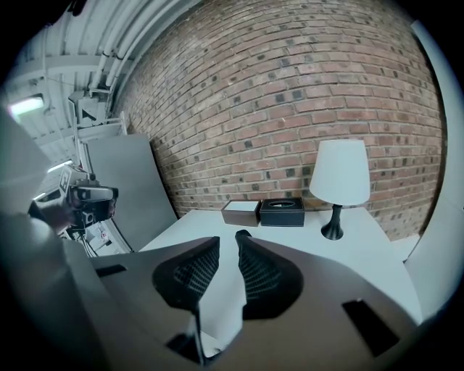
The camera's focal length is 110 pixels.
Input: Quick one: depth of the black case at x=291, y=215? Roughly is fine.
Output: Roughly 44 cm
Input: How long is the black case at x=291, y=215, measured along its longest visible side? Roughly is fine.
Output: Roughly 20 cm
